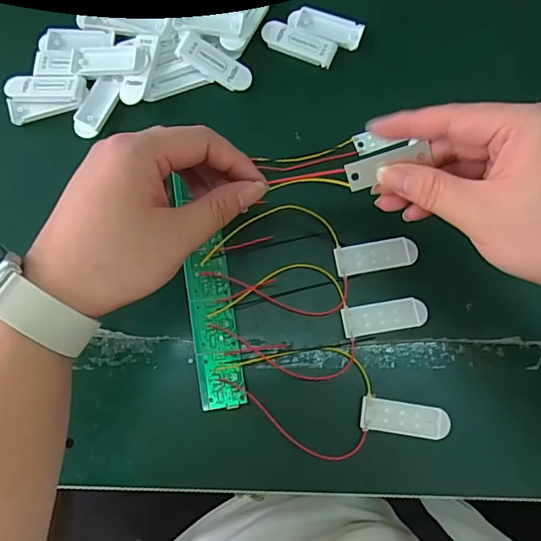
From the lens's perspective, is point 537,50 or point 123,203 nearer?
point 123,203

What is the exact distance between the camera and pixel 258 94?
373mm

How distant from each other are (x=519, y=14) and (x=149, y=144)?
0.323m

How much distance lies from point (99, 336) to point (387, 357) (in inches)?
7.70

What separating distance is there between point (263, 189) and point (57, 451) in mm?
175

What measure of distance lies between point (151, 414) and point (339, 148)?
23.0 centimetres

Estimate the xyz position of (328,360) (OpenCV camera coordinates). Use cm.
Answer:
(3.9, 6.1, 33.2)

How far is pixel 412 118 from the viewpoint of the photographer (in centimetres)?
25.6

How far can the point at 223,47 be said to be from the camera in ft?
1.212

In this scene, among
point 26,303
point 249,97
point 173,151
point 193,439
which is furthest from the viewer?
point 249,97

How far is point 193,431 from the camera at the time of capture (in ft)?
1.061

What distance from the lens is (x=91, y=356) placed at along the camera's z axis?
1.092 ft

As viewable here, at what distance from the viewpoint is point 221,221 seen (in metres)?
0.263

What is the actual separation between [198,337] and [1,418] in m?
0.127

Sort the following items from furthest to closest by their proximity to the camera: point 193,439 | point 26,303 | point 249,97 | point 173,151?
point 249,97, point 193,439, point 173,151, point 26,303

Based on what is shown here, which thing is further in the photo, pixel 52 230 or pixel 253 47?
pixel 253 47

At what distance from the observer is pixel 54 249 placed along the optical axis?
0.749 ft

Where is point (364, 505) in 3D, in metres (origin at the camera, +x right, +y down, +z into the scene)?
(0.067, 0.169, 0.352)

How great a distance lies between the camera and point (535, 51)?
0.376m

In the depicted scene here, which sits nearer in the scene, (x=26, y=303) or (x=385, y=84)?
(x=26, y=303)

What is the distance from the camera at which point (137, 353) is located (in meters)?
0.333

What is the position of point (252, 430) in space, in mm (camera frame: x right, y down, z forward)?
(-12, 108, 332)

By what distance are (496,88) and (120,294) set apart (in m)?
0.311
